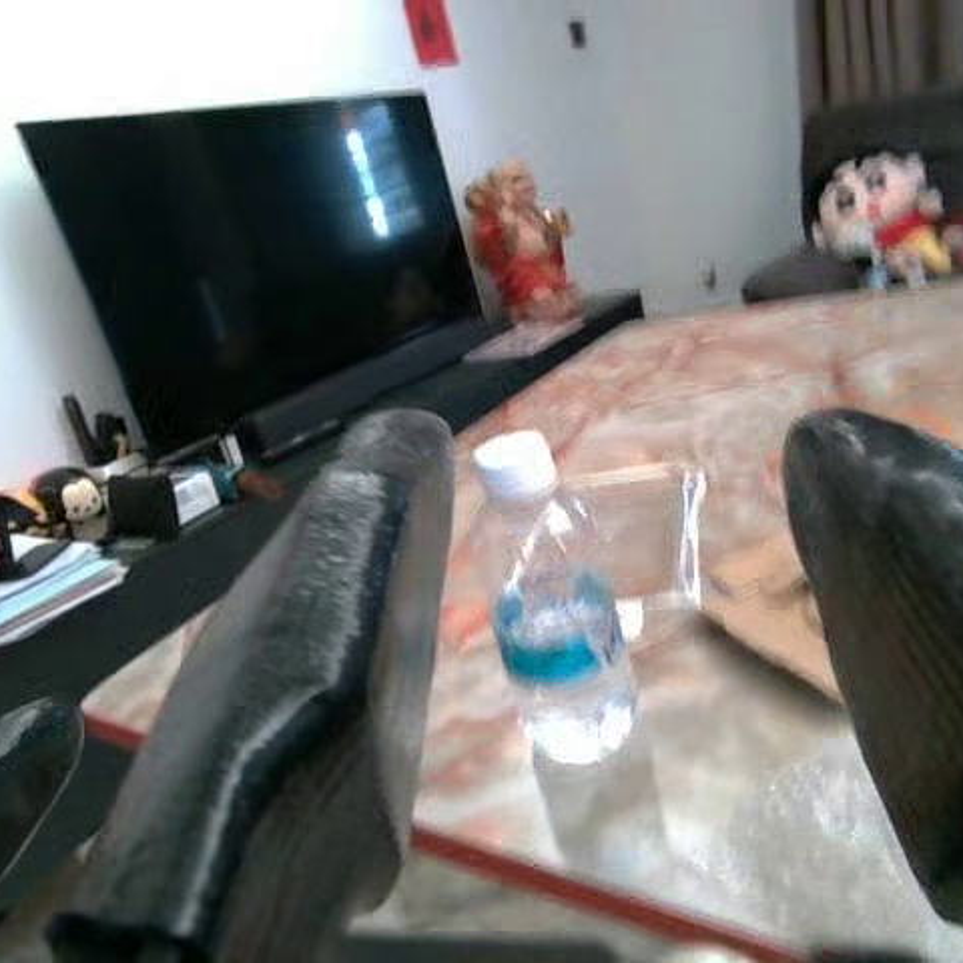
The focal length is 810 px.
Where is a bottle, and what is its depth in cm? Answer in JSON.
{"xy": [556, 630], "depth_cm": 30.1}
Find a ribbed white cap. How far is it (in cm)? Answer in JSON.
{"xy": [516, 466], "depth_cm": 28.6}
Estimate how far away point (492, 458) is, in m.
0.288
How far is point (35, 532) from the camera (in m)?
1.168
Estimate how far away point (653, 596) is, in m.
0.415
